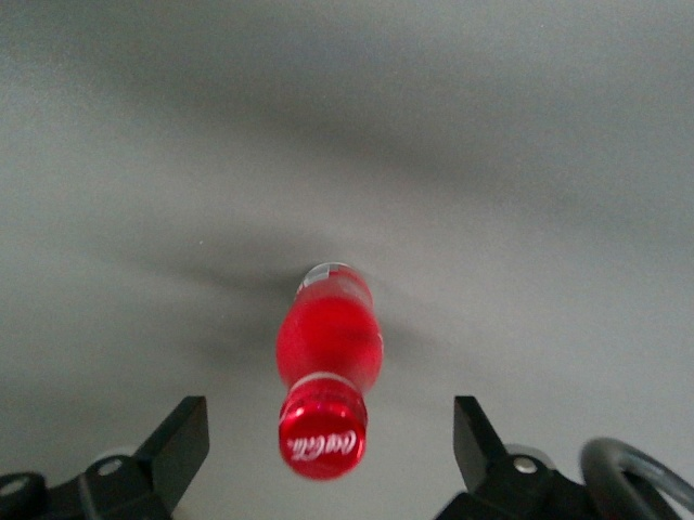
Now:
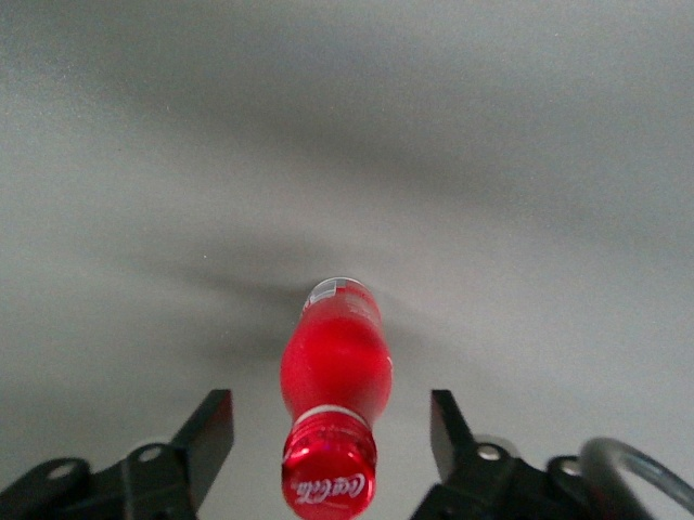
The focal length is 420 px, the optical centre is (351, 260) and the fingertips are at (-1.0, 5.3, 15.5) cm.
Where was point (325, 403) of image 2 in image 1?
[319, 371]
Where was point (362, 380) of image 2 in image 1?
[354, 352]
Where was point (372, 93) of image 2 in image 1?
[363, 82]
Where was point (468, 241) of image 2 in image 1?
[457, 226]
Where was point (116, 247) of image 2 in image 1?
[112, 234]
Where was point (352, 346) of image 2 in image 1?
[345, 322]
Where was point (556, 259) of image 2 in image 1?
[542, 244]
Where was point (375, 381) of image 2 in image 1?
[367, 354]
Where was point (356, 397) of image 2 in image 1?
[348, 366]
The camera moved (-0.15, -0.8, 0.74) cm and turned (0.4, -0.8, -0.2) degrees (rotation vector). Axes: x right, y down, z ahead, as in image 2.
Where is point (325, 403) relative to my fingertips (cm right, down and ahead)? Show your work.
Match in image 1: (319, 371)
Lens distortion: small
With the camera's turn undone = (319, 371) rotated by (-0.4, 0.8, 0.2) degrees = (324, 374)
Parallax in y = 374 − 403 = -29 px
Pixels from centre = 374 − 260 = 114 px
Depth = (focal length × move down − pixels from centre × move ahead) / parallax = (420 × (-0.8) − 114 × 0.74) / (-29) = (-336 − 84.36) / (-29) = -420.36 / (-29) = 14.5 cm
Right of the camera = (x − centre x) × depth / focal length = (325 − 351) × 14.5 / 420 = -0.9 cm
Down from the camera = (y − centre y) × depth / focal length = (403 − 260) × 14.5 / 420 = 4.9 cm
From the fingertips = (right, down, depth) − fingertips = (-0.9, 4.9, 14.5) − (-1.0, 5.3, 15.5) = (0.1, -0.4, -1.0) cm
If I closed now, would that point be between the fingertips? yes
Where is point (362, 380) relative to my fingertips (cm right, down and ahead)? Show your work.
Match in image 1: (354, 352)
Lens distortion: small
With the camera's turn undone = (354, 352) rotated by (-0.4, 0.8, 0.2) degrees = (360, 355)
Parallax in y = 355 − 380 = -25 px
Pixels from centre = 355 − 260 = 95 px
Depth = (focal length × move down − pixels from centre × move ahead) / parallax = (420 × (-0.8) − 95 × 0.74) / (-25) = (-336 − 70.3) / (-25) = -406.3 / (-25) = 16.3 cm
Right of the camera = (x − centre x) × depth / focal length = (362 − 351) × 16.3 / 420 = 0.4 cm
Down from the camera = (y − centre y) × depth / focal length = (380 − 260) × 16.3 / 420 = 4.7 cm
From the fingertips = (right, down, depth) − fingertips = (0.4, 4.7, 16.3) − (-1.0, 5.3, 15.5) = (1.4, -0.6, 0.8) cm
If I closed now, would that point be between the fingertips? maybe
